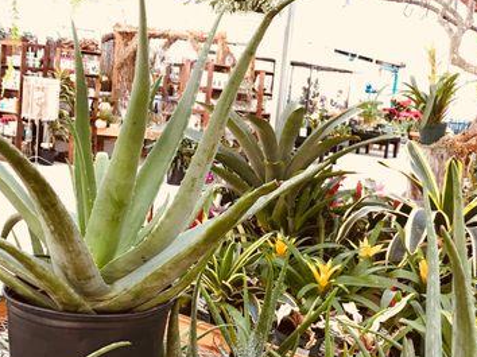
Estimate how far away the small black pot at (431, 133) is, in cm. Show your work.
Endpoints: (419, 132), (446, 132)
Actual span ≈ 14.0 cm
Span in the image = 446 − 419 = 27 px
Focal length ≈ 600 px
Distance from the camera = focal length × actual span ÷ span in the image = 600 × 14.0 ÷ 27 = 311.1 cm
